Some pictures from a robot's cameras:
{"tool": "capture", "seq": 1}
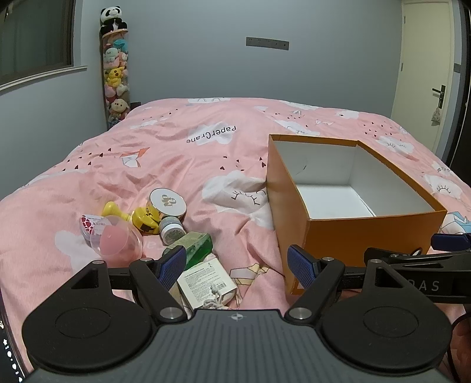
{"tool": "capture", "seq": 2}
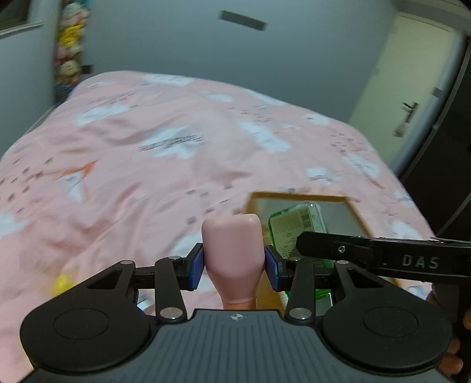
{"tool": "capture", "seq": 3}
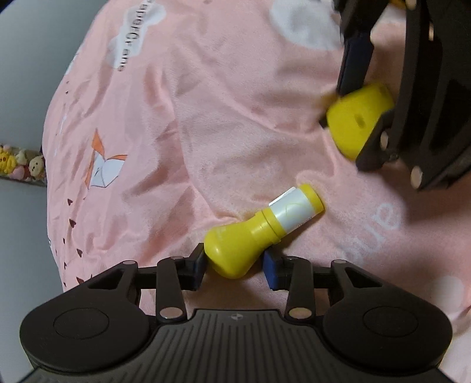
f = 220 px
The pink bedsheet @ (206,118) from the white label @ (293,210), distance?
99 millimetres.

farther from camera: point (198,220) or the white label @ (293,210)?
Point (198,220).

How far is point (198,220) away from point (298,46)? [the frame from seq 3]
163 millimetres.

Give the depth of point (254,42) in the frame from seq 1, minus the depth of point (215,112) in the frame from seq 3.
1571 millimetres.

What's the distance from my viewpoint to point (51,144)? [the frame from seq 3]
509 millimetres.

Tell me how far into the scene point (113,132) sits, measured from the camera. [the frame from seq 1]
699 millimetres.

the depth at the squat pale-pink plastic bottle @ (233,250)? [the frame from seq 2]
125 millimetres.

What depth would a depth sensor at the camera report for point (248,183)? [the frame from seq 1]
452 millimetres.

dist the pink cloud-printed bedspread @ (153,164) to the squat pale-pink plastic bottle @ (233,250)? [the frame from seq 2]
446 millimetres.

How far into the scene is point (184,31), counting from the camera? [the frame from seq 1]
1615 millimetres.

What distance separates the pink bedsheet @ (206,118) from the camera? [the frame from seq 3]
166 millimetres.

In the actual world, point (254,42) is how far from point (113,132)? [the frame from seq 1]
1739 millimetres.

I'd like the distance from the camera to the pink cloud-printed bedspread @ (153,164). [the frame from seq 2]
508 millimetres.

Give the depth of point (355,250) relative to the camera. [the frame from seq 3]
115 millimetres.

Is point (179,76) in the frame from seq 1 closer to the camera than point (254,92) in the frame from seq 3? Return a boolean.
False

